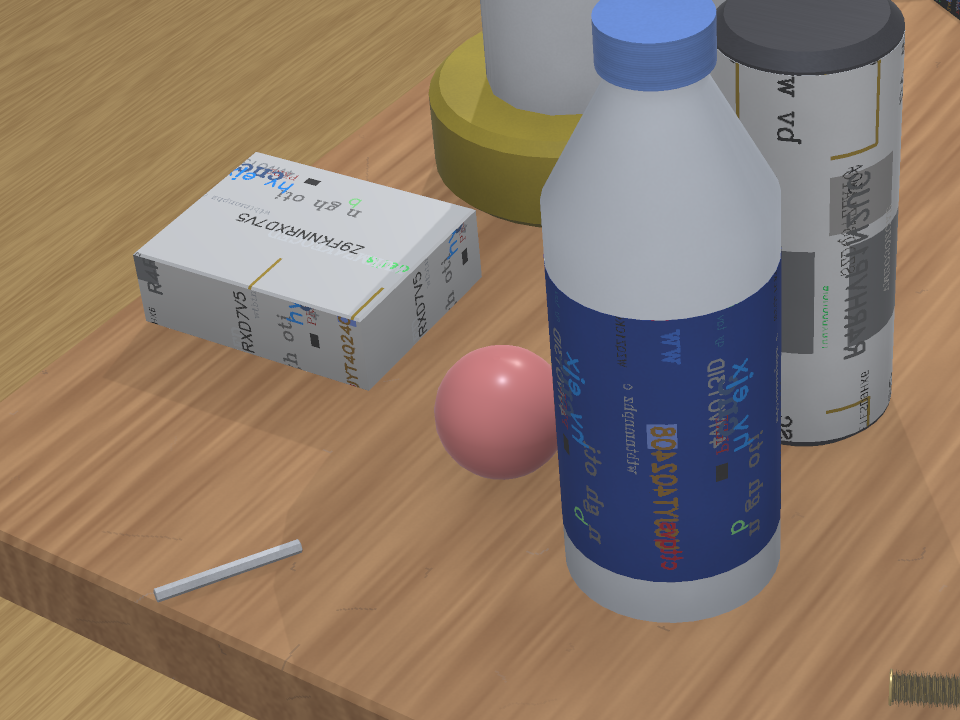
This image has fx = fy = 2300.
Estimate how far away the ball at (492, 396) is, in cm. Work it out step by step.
Real span ≈ 3.9 cm
Edge pixels: (489, 346), (499, 479)
Span in the image = √((499 - 489)² + (479 - 346)²) = 133 px
Distance from the camera = focal length × real span / span in the image = 2300 × 3.9 / 133 = 67.4 cm
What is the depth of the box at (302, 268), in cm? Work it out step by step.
Real span ≈ 9.8 cm
Edge pixels: (161, 231), (450, 307)
Span in the image = √((450 - 161)² + (307 - 231)²) = 299 px
Distance from the camera = focal length × real span / span in the image = 2300 × 9.8 / 299 = 75.4 cm
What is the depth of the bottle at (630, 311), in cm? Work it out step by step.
Real span ≈ 5.9 cm
Edge pixels: (548, 311), (780, 311)
Span in the image = 780 - 548 = 232 px
Distance from the camera = focal length × real span / span in the image = 2300 × 5.9 / 232 = 58.5 cm
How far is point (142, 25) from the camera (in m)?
2.558
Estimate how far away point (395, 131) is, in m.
0.853
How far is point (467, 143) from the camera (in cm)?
78.5
